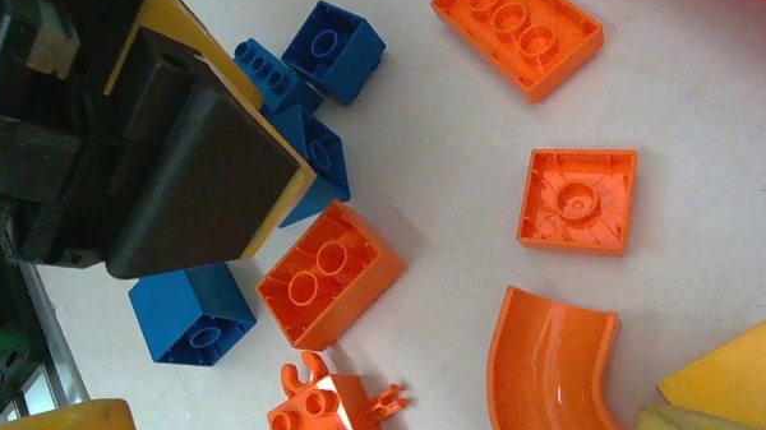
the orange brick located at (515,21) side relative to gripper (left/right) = right
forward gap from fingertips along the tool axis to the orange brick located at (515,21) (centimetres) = 14.1
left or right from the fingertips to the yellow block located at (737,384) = right
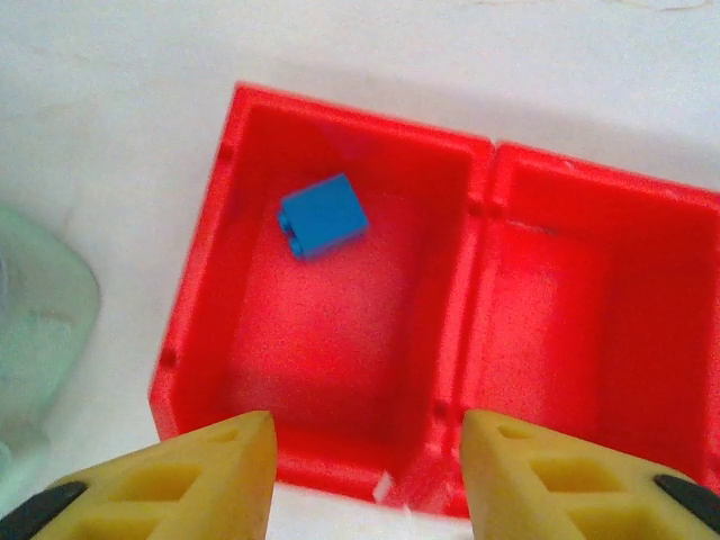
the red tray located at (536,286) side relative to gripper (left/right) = right
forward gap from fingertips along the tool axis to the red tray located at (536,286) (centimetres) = 17.1
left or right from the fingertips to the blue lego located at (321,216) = left
